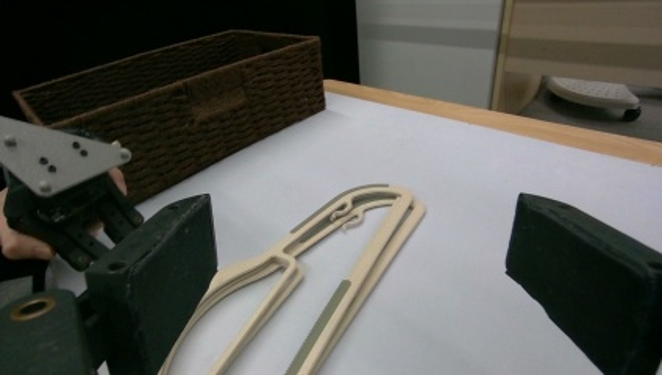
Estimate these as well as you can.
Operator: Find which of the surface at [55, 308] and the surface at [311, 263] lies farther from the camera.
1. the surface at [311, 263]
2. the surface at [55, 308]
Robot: 1
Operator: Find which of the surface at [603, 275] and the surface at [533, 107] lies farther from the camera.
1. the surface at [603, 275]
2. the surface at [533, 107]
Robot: 2
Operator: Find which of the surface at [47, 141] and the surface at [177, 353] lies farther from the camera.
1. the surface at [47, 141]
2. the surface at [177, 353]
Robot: 2
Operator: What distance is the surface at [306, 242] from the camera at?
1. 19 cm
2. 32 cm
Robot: 2
